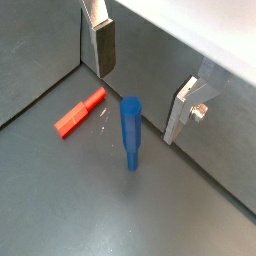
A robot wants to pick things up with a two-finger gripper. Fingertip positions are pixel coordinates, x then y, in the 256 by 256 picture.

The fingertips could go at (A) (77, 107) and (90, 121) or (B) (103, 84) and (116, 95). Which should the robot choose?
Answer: A

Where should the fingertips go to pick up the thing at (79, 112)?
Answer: [[73, 105], [98, 118]]

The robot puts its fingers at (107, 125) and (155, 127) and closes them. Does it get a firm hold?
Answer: Yes

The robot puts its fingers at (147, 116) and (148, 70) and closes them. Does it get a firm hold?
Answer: No

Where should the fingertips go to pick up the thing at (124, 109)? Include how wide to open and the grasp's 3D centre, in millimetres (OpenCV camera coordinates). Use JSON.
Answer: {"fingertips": [[112, 130], [150, 128]], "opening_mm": 44, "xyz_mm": [8, 0, 182]}

